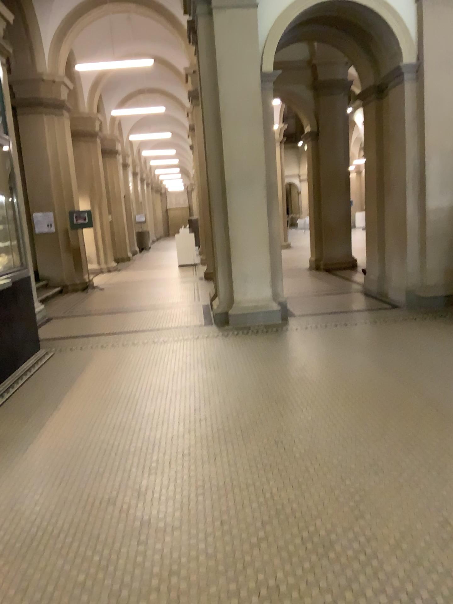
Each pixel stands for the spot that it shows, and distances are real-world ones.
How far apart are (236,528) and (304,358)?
2.72m

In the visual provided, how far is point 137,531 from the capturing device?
240cm

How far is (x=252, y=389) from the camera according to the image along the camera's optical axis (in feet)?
13.8

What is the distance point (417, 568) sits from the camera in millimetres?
2025

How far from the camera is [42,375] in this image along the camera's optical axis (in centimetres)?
491

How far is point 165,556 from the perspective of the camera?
7.22ft

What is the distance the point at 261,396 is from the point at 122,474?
1.43 metres

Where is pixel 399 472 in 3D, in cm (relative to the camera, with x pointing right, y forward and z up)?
(93, 274, -93)

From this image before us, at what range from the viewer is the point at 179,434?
3436 millimetres

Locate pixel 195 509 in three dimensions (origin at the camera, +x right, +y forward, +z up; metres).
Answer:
(-0.16, 2.53, -1.05)

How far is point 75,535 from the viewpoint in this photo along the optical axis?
2396mm

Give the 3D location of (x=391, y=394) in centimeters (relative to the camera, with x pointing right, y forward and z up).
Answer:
(127, 390, -73)

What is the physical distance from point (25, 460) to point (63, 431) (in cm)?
41

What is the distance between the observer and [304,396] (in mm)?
3961

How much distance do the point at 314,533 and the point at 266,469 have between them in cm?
62

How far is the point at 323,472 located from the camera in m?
2.80
